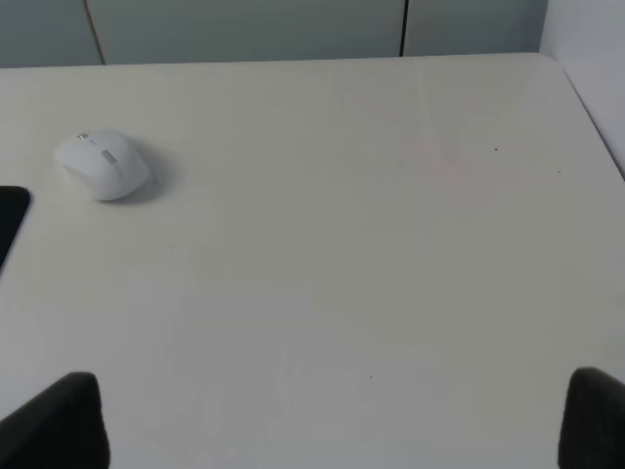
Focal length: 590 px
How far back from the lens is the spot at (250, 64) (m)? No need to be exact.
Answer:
0.63
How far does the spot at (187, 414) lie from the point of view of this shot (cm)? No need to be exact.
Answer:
37
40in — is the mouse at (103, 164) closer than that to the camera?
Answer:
Yes.
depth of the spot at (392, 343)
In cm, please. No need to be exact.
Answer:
41
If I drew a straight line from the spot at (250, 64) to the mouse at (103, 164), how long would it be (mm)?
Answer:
215
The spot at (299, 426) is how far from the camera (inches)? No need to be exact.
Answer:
15
